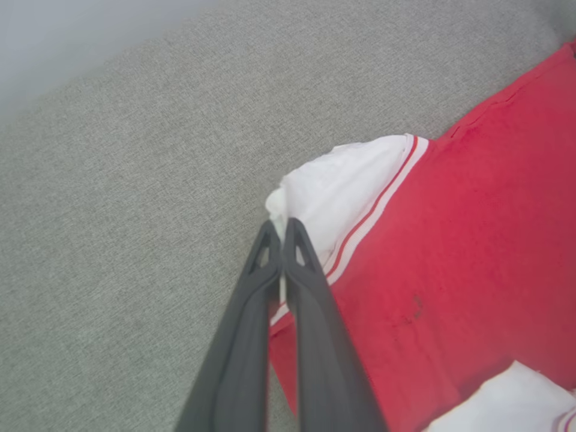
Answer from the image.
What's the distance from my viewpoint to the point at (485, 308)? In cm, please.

19.9

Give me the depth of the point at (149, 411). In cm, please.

18.1

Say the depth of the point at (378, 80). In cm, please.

24.7

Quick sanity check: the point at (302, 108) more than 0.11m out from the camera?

Yep

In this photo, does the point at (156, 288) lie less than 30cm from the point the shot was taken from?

Yep

